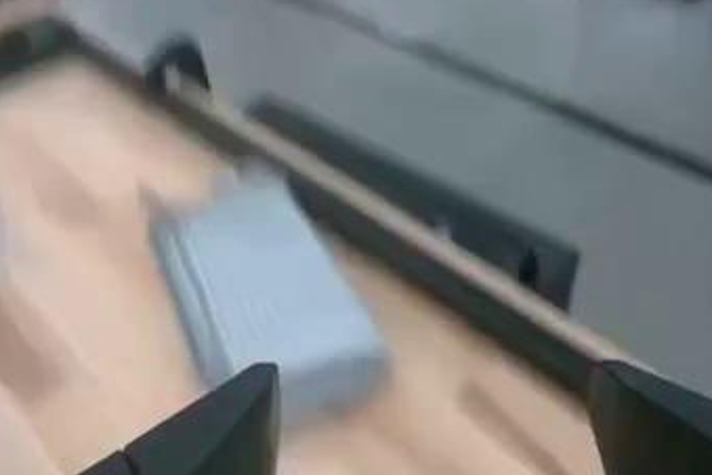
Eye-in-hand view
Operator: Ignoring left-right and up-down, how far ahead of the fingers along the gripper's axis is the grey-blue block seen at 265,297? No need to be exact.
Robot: ~29 cm
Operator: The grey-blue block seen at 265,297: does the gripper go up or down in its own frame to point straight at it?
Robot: down
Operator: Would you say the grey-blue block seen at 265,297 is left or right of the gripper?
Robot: left
